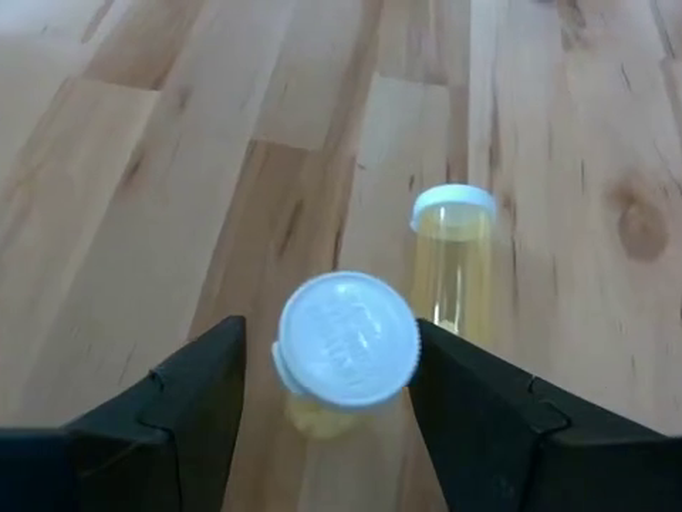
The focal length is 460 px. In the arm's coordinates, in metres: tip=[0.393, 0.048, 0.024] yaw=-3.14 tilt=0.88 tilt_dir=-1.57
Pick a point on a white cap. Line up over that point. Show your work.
White cap: pixel (347, 342)
Going straight down, the gripper lands at: (334, 340)
Offset right in the image: about 0.000 m
Offset up in the image: about -0.010 m
Image right, in the arm's axes = (cos(yaw), sin(yaw)) = (cos(-3.14), sin(-3.14)) = (-1.000, -0.002)
Image up, in the arm's axes = (-sin(yaw), cos(yaw)) = (0.002, -1.000)
Move = offset right * image right + offset up * image up = 0.000 * (-1.000, -0.002) + (-0.010) * (0.002, -1.000) = (0.000, 0.010) m
Target = tip + move = (0.393, 0.048) + (0.000, 0.010) = (0.393, 0.058) m
Length of the move = sqrt(0.000^2 + 0.010^2) = 0.010 m
Lined up already (within 0.02 m)? 0.010 < 0.02, so yes
